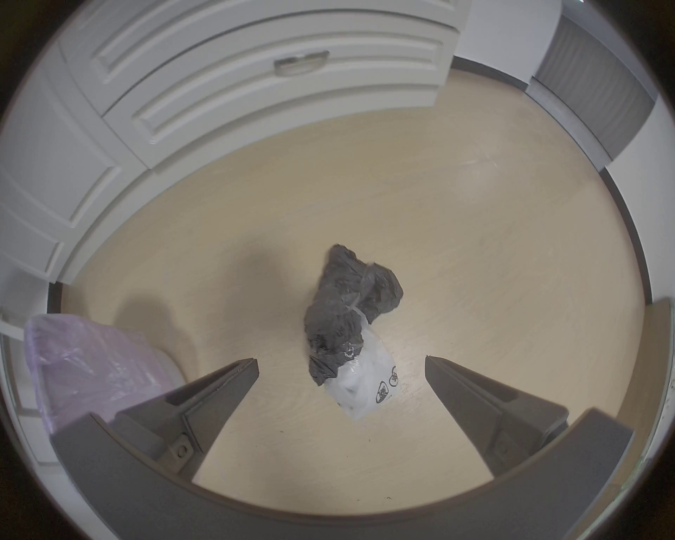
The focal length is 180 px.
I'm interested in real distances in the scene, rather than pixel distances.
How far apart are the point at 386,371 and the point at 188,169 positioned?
57.6 cm

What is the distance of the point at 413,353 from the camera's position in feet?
0.736

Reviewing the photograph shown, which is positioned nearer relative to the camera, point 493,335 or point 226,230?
point 493,335

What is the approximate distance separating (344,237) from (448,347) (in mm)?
225

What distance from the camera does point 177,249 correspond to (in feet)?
0.939

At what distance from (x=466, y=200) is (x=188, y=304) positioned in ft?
1.794

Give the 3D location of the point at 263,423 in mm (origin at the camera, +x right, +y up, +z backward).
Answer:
(-105, -218, -199)

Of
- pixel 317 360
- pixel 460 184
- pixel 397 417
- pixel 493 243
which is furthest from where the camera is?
pixel 460 184

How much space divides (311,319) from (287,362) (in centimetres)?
9.4

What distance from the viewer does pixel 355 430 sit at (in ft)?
0.641

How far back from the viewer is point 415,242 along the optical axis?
0.273 metres

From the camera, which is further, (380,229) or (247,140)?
(247,140)

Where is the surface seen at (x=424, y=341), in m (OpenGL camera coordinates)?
(0.121, -0.100, -0.228)

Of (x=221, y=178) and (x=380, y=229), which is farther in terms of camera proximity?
(x=221, y=178)

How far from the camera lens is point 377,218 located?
11.28 inches

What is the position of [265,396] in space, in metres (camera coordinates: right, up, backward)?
(-0.100, -0.175, -0.211)

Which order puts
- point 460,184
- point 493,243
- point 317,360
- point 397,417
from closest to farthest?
point 317,360
point 397,417
point 493,243
point 460,184

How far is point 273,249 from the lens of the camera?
0.276 meters

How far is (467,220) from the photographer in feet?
0.933

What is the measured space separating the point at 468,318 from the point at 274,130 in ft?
1.817

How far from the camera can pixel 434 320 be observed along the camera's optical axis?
23.6 cm

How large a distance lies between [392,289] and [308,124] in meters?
0.439

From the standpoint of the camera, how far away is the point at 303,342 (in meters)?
0.234
